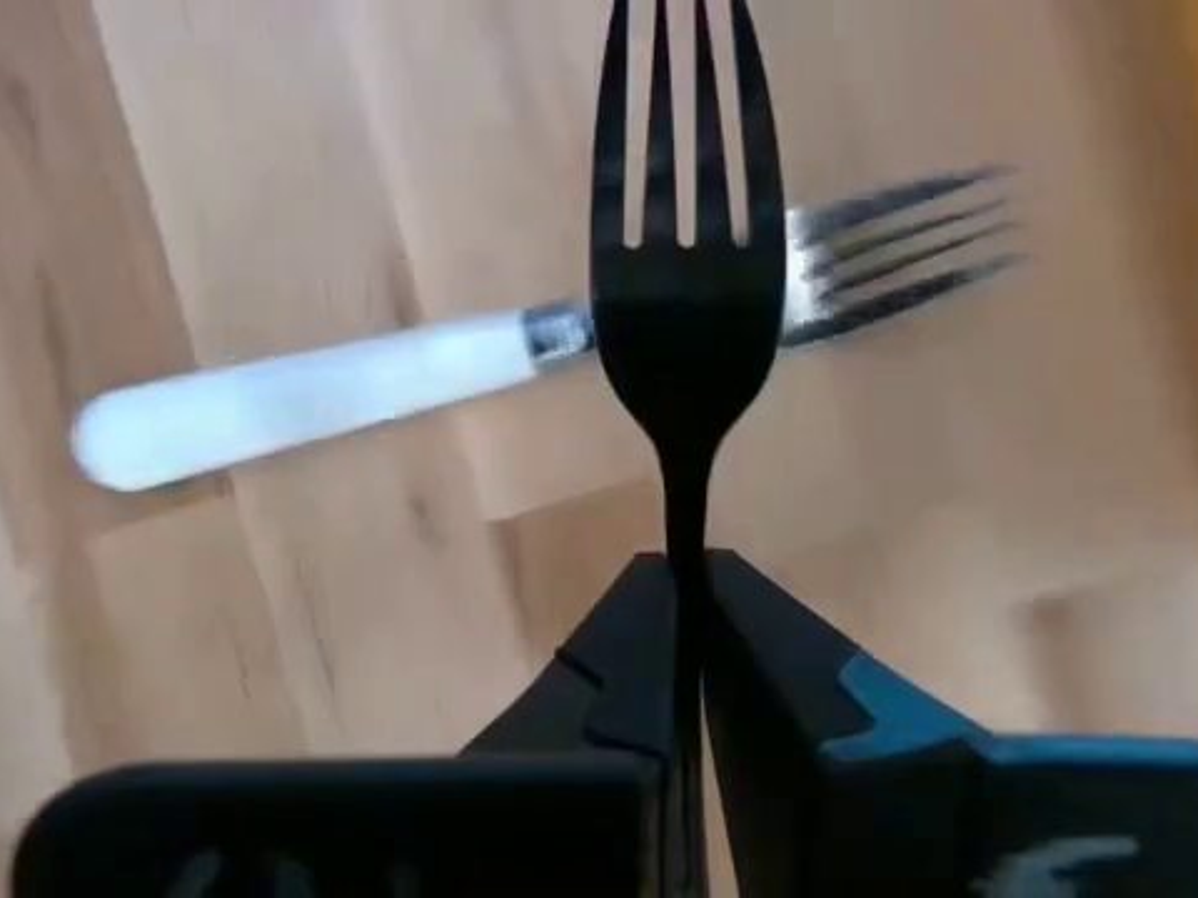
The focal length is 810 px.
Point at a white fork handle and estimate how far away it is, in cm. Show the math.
Position in the image: (163, 432)
Endpoints: (73, 453), (526, 340)
Apparent size = √((526 − 73)² + (453 − 340)²) = 467 px
True size ≈ 8.6 cm
Distance = focal length × true size / apparent size = 810 × 8.6 / 467 = 14.9 cm
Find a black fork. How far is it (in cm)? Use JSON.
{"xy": [685, 298], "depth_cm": 10.0}
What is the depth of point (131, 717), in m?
0.153
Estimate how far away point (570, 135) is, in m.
0.155
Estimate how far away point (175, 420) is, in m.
0.147
